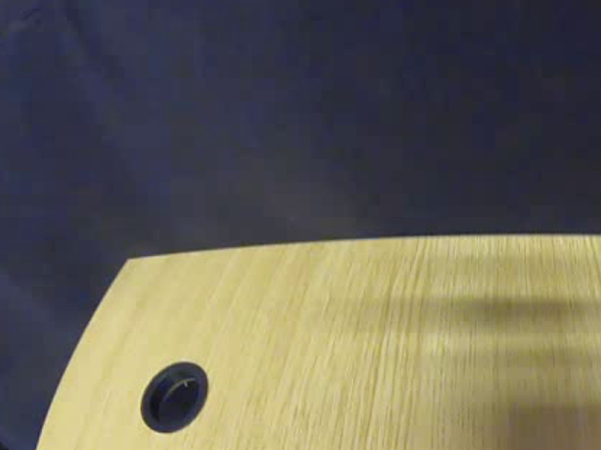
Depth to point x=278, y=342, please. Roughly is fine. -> 339 millimetres
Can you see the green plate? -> No
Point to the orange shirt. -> I don't see an orange shirt.
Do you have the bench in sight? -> Yes
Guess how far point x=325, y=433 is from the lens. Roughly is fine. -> 256 millimetres
